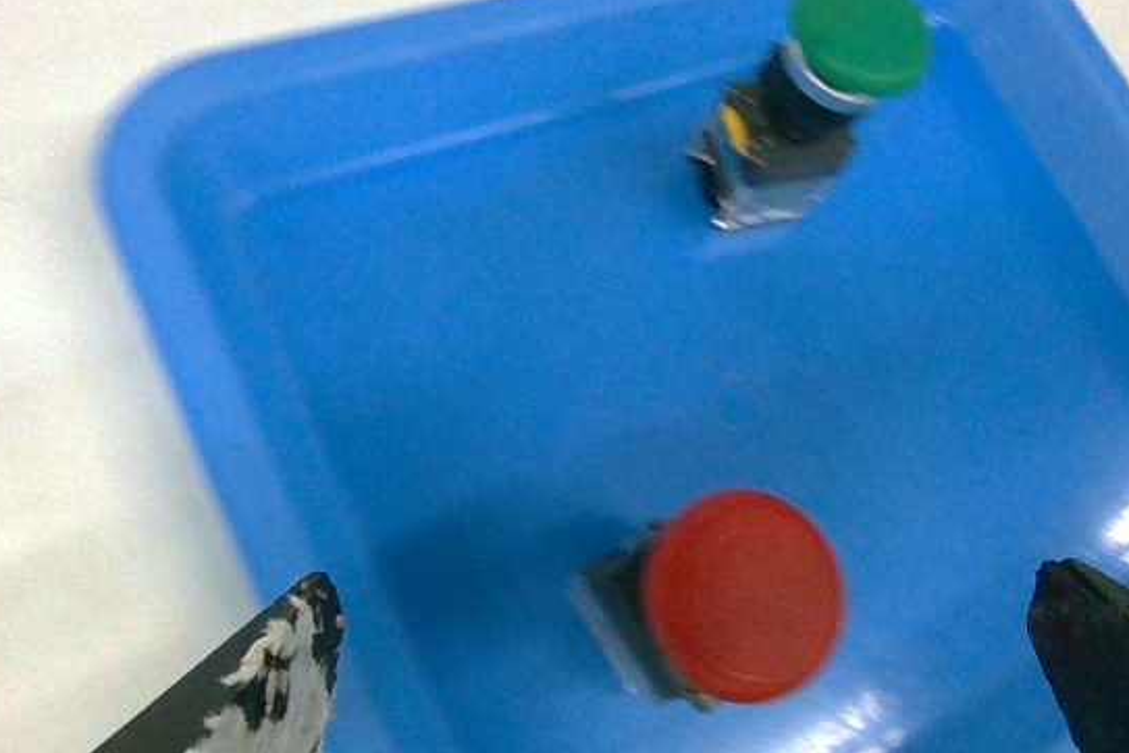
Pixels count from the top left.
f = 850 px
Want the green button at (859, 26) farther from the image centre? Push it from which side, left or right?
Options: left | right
left
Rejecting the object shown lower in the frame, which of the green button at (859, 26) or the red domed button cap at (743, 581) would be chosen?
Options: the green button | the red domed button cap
the green button
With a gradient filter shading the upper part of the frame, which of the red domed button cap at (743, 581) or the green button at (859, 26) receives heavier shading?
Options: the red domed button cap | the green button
the green button
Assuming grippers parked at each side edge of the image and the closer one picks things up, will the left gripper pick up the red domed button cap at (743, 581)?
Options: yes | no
no
